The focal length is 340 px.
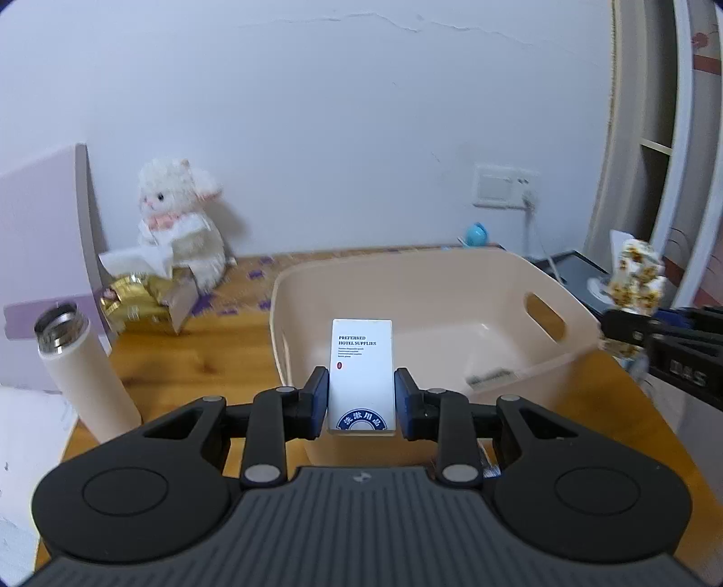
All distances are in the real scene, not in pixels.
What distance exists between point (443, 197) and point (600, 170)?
47.7cm

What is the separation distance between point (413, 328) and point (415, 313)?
2.3 centimetres

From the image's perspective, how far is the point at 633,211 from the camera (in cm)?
71.6

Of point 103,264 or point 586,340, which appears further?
point 103,264

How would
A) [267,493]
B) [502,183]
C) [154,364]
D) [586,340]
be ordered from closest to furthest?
[267,493] → [586,340] → [154,364] → [502,183]

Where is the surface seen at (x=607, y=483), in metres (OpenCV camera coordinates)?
(0.049, 0.038, 0.046)

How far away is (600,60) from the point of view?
0.52 m

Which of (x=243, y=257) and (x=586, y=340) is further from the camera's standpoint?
(x=243, y=257)

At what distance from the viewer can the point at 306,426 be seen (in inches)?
3.96

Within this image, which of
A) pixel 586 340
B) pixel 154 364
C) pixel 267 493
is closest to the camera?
pixel 267 493

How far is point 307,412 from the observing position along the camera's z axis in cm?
10.3

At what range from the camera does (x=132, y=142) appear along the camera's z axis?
47.9cm

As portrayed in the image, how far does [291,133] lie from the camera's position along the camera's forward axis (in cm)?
54.6

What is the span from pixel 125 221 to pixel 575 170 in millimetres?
1030

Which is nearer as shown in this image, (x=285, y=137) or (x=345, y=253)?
(x=285, y=137)

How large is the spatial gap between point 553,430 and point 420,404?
0.05m

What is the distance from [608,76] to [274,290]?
91.7cm

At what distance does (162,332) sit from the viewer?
0.43 meters

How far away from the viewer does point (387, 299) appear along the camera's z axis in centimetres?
41.1

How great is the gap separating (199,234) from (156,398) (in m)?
0.27

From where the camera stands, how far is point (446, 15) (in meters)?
0.46

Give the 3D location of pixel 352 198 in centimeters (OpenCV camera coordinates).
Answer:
(-1.8, -18.6, 63.3)

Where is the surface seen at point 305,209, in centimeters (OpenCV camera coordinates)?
(-10.9, -16.4, 62.8)
